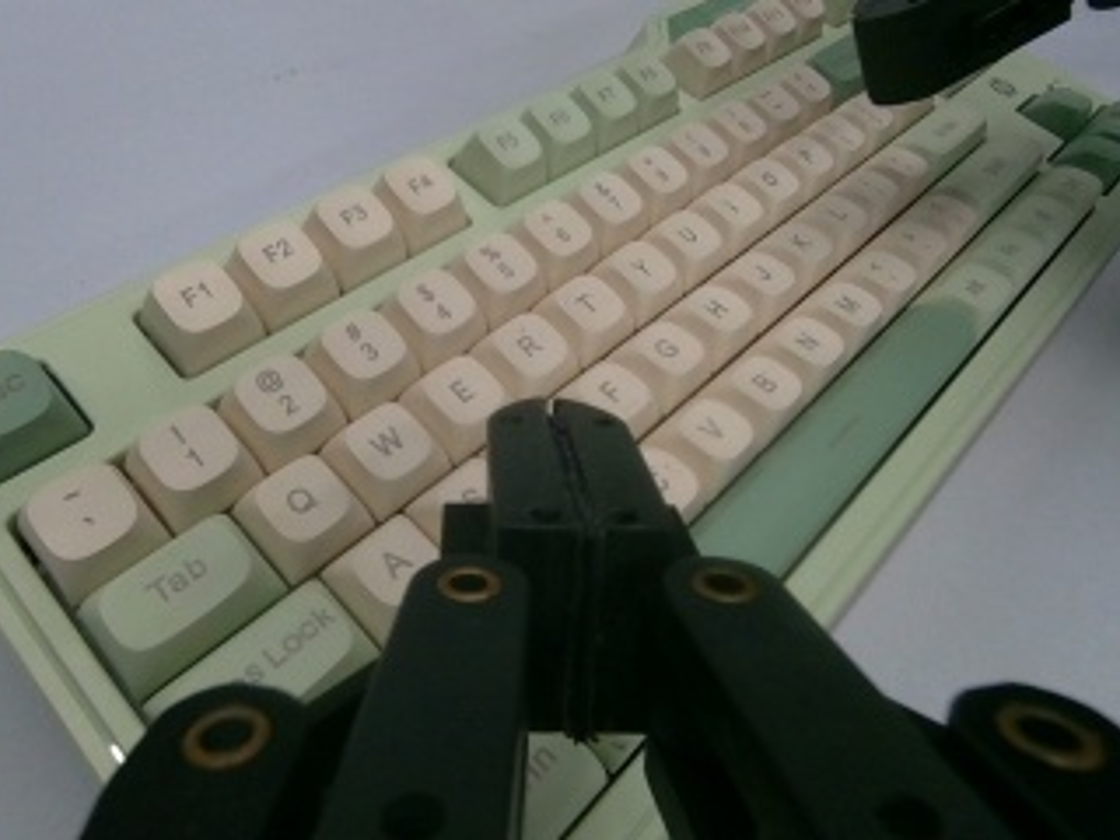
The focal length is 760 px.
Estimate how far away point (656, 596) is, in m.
0.069
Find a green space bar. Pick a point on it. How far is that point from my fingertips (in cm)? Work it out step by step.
Where the fingertips would meet: pixel (534, 471), depth ≈ 11.4 cm
Green space bar: pixel (764, 519), depth ≈ 14.2 cm
Forward = object depth - fingertip depth = 14.2 - 11.4 = 2.8 cm
Right of the fingertips ≈ 4.6 cm
Down from the fingertips ≈ 1.1 cm
Straight-line distance = √(forward² + right² + down²) = √(2.8² + 4.6² + 1.1²) = 5.5 cm
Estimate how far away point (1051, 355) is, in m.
0.219
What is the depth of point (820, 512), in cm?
14.6
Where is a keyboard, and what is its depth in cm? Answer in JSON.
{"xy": [712, 250], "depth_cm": 18.3}
